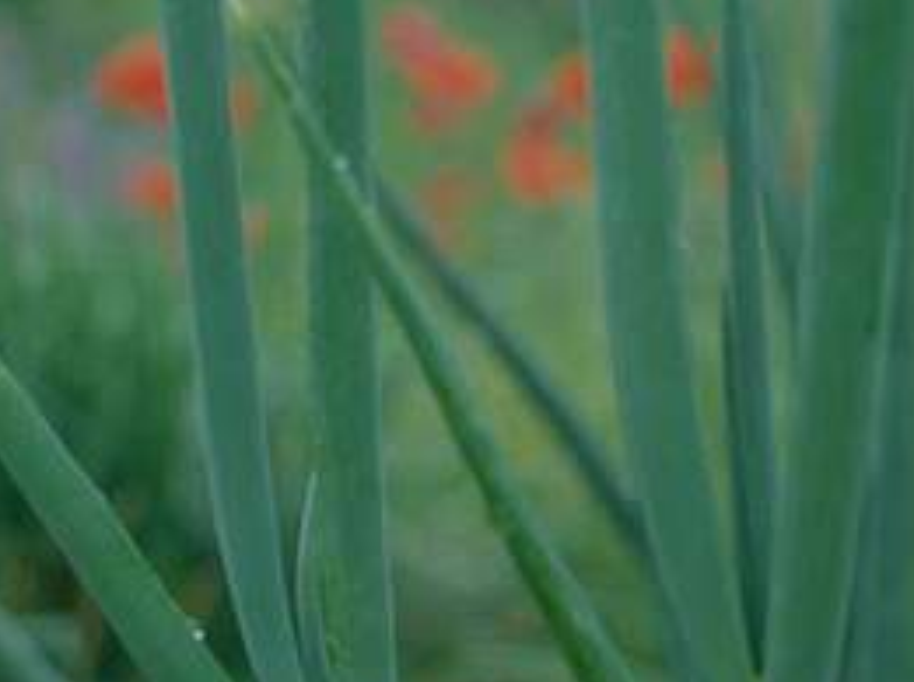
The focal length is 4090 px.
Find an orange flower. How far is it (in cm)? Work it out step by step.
Location: (148, 85)
Endpoints: (96, 71), (257, 110)
Span in pixels = √((257 - 96)² + (110 - 71)²) = 166 px
Actual span ≈ 7.4 cm
Depth = focal length · actual span / span in pixels = 4090 · 7.4 / 166 = 182.3 cm
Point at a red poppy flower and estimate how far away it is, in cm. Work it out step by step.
Location: (435, 68)
Endpoints: (390, 12), (471, 113)
Span in pixels = √((471 - 390)² + (113 - 12)²) = 129 px
Actual span ≈ 7.0 cm
Depth = focal length · actual span / span in pixels = 4090 · 7.0 / 129 = 221.9 cm
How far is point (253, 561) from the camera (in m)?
0.932
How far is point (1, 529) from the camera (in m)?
1.836
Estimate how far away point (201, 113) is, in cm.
92.5
